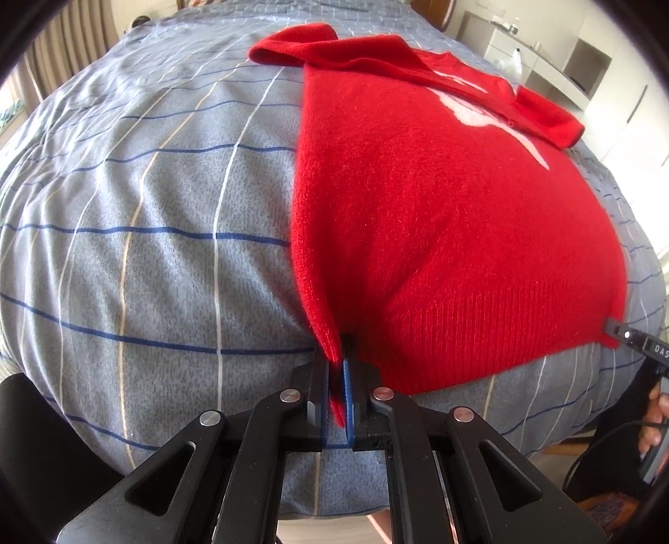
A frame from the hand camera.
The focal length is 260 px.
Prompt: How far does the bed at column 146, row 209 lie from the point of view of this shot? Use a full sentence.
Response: The camera sees the bed at column 146, row 209 at a depth of 97 mm.

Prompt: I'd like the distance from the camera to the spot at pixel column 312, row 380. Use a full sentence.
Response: In this image, the depth of the spot at pixel column 312, row 380 is roughly 81 mm.

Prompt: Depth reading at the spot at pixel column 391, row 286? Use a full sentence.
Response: The distance between the lens and the spot at pixel column 391, row 286 is 99 mm.

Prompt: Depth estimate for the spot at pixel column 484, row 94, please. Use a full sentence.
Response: The z-distance from the camera to the spot at pixel column 484, row 94 is 225 mm.

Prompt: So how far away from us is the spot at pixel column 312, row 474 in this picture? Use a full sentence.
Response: The camera is separated from the spot at pixel column 312, row 474 by 95 mm.

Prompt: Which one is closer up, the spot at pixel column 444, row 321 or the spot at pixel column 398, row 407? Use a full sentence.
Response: In the depth comparison of the spot at pixel column 444, row 321 and the spot at pixel column 398, row 407, the closer one is the spot at pixel column 398, row 407.

